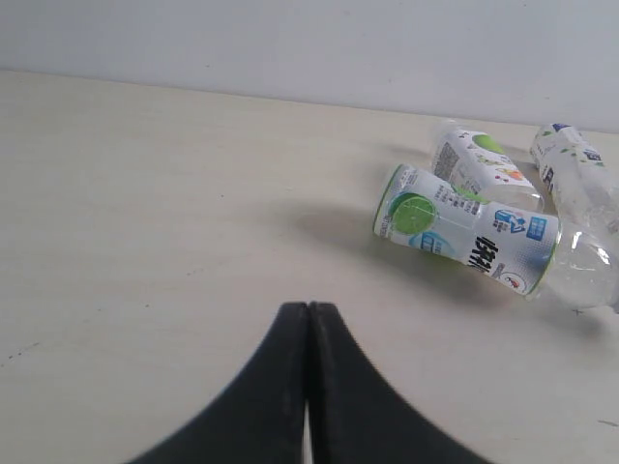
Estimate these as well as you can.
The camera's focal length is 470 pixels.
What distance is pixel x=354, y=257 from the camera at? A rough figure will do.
42 cm.
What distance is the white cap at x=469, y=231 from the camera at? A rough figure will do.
39 cm.
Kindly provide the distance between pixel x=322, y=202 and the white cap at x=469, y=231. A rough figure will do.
15 cm.
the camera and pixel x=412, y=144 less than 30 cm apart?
No.
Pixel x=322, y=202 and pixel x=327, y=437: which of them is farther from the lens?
Pixel x=322, y=202.
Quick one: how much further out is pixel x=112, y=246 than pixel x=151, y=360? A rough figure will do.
8 cm.
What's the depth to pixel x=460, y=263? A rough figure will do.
43 cm.
